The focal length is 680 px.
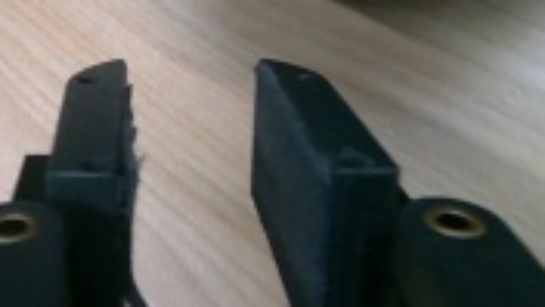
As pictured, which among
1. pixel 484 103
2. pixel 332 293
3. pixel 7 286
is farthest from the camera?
pixel 484 103

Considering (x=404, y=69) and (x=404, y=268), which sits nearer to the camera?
(x=404, y=268)

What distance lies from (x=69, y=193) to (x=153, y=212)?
0.072 m

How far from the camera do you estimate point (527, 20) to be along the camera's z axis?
14.1 cm

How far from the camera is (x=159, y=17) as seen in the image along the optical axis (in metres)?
0.149

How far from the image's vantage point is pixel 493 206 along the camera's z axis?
0.136 meters

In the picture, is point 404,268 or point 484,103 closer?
point 404,268

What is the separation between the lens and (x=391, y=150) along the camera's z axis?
5.48 inches

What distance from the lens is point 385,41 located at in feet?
0.469

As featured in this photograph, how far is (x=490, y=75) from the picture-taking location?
0.140 m

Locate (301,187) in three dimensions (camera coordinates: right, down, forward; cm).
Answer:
(0.3, 0.4, 8.4)

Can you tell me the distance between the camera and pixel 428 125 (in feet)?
0.457

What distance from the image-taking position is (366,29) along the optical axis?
14.4cm

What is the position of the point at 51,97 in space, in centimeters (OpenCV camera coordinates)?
(-5.1, -1.2, 14.9)

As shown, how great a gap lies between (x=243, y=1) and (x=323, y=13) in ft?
0.058

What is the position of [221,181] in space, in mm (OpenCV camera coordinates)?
(-11, 6, 141)

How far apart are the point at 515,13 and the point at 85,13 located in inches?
3.58

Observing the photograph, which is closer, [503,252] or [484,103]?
[503,252]

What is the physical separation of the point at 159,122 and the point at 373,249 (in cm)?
7.6

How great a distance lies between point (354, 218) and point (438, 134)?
66 mm

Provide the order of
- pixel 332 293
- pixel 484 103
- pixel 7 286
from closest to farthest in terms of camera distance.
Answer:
pixel 7 286 < pixel 332 293 < pixel 484 103

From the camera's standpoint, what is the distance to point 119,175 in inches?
2.85
